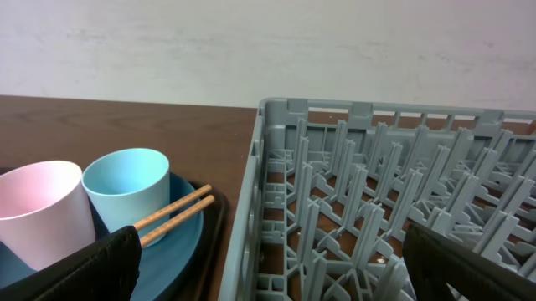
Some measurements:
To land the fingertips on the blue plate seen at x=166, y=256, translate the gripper 10.1 centimetres left, 14.0 centimetres down and 13.0 centimetres forward.
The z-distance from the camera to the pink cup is 21.7 centimetres.
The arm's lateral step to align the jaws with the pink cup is 17.7 centimetres left.
